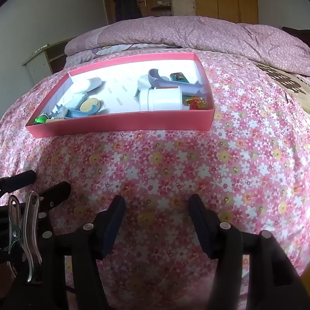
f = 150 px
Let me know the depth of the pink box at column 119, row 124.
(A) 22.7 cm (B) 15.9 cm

(B) 15.9 cm

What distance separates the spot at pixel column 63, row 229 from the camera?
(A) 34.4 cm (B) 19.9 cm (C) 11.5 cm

(C) 11.5 cm

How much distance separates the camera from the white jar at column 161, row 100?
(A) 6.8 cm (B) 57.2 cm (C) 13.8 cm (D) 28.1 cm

(C) 13.8 cm

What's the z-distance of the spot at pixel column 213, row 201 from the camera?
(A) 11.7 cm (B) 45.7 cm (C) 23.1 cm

(A) 11.7 cm

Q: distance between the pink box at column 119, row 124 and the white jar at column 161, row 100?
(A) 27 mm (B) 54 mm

(B) 54 mm

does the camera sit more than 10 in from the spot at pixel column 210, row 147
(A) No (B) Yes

(A) No

